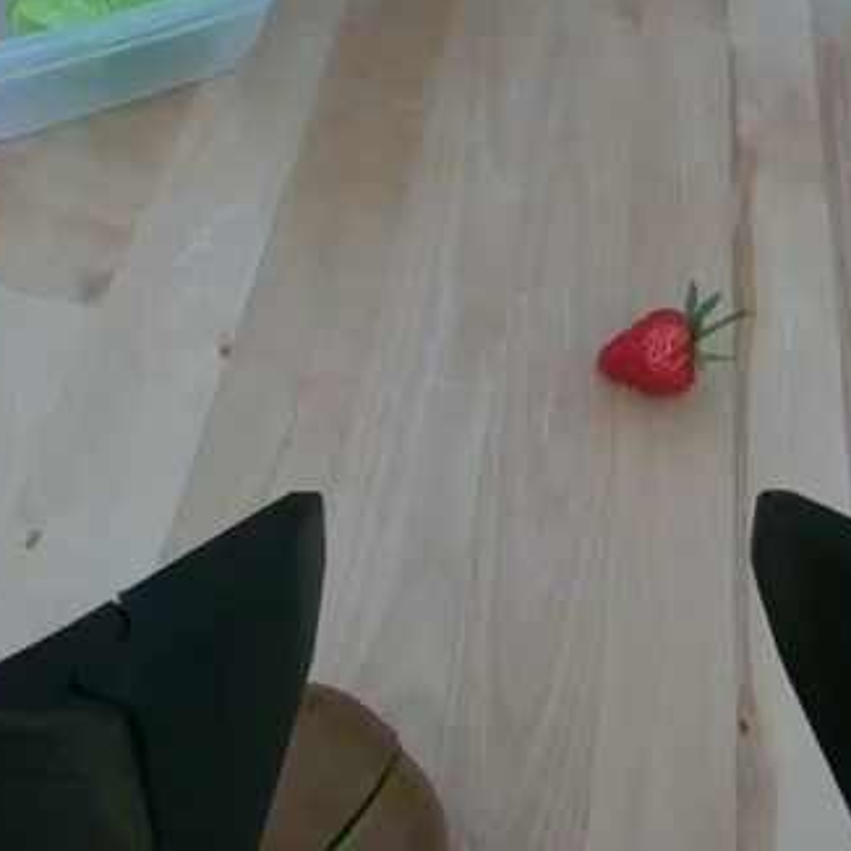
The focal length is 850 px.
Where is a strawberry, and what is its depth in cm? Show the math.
Pixel: (653, 356)
Edges: (649, 314), (697, 370)
Size in the image = √((697 − 649)² + (370 − 314)²) = 74 px
Real size ≈ 2.6 cm
Depth = focal length × real size / size in the image = 850 × 2.6 / 74 = 29.9 cm
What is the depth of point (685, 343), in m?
0.300
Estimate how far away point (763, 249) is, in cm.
36.6
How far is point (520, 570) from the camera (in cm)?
27.8
